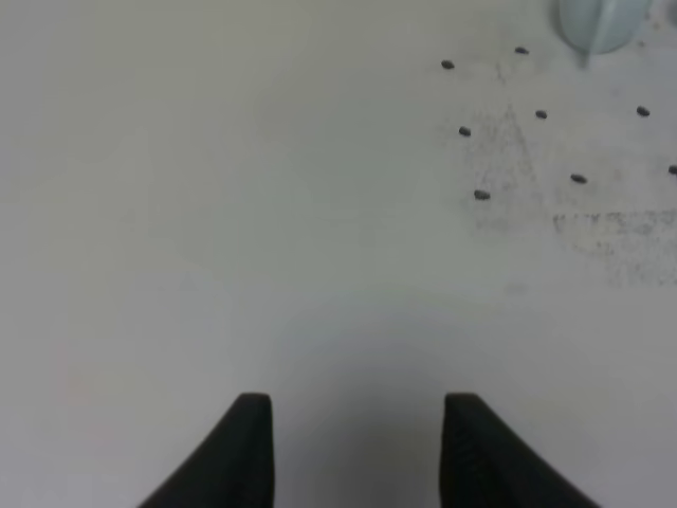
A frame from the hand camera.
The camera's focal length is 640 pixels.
* **the surface at (342,35) ↔ the surface at (584,241) distance:** 10.8 in.
* **the surface at (591,88) distance from lens:** 20.0 in.
* **distance between the surface at (171,125) and the surface at (444,135):** 8.3 in.
* **the surface at (591,88) ↔ the surface at (61,67) distance:** 17.0 in.
